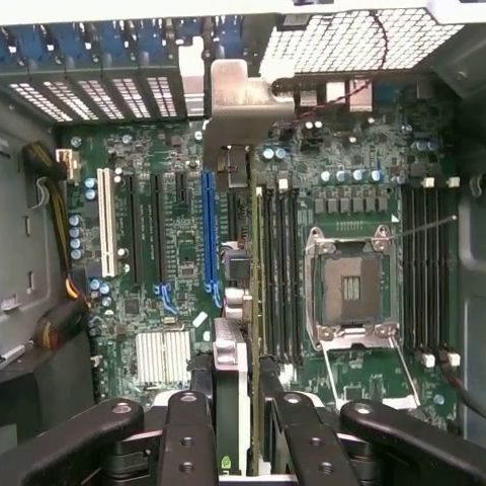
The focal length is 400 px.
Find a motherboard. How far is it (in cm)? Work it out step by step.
Pixel: (343, 228)
Endpoints: (86, 283), (456, 252)
Span in pixels = √((456 - 86)² + (283 - 252)²) = 371 px
Actual span ≈ 30.9 cm
Distance = focal length × actual span / span in pixels = 400 × 30.9 / 371 = 33.3 cm
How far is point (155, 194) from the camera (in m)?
0.32
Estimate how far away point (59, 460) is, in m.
0.08
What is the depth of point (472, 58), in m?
0.24
